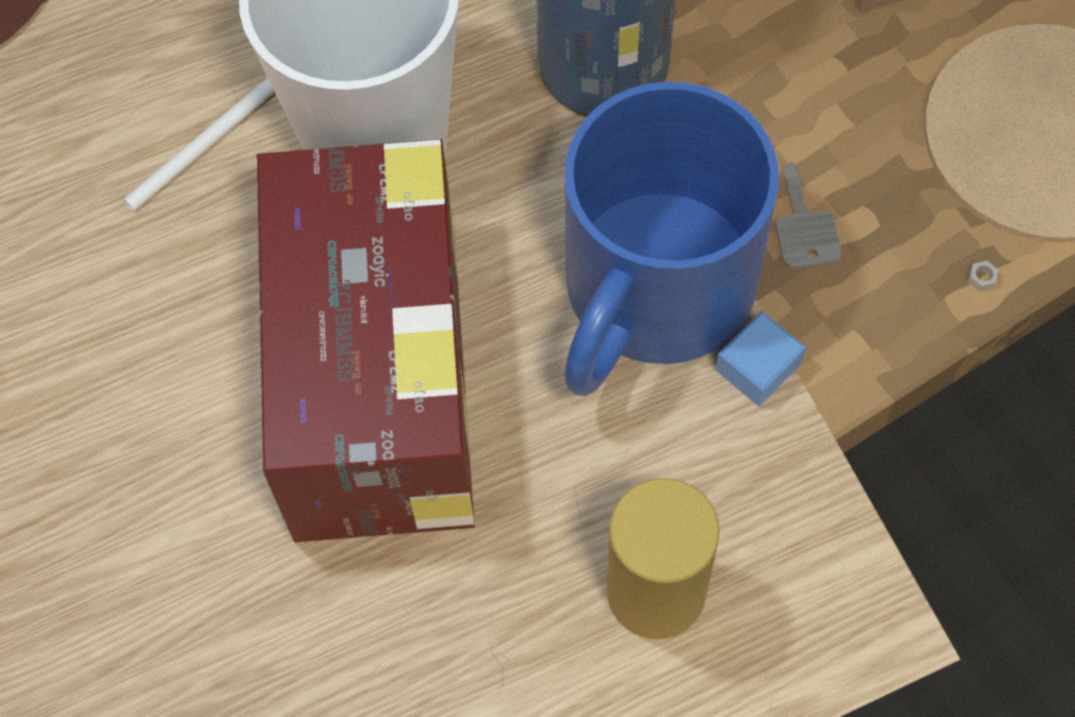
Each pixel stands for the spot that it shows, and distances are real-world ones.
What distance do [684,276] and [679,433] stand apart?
3.09 inches

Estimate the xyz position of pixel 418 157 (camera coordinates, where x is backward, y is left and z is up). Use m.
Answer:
(-0.649, 0.042, 0.071)

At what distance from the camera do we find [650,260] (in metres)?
0.625

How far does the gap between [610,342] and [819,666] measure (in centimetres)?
13.7

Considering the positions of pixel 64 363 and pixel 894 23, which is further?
pixel 894 23

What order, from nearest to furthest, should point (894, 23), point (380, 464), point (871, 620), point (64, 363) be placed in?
point (380, 464) < point (871, 620) < point (64, 363) < point (894, 23)

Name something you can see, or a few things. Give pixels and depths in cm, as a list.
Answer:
- box [362, 342]: 62.1 cm
- key [805, 231]: 71.6 cm

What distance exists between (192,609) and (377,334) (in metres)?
0.126

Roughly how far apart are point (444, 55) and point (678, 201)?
12.5cm

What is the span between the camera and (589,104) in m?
0.729

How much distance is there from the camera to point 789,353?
0.678m

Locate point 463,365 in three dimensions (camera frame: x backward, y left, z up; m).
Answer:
(-0.689, 0.028, -0.003)

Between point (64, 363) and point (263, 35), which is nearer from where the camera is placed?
point (263, 35)

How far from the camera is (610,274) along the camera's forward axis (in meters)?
0.635

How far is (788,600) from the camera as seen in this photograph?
0.658 m

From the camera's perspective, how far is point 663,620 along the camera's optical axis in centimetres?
63.1

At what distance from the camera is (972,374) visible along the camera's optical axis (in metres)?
1.422

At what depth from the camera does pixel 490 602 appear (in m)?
0.660
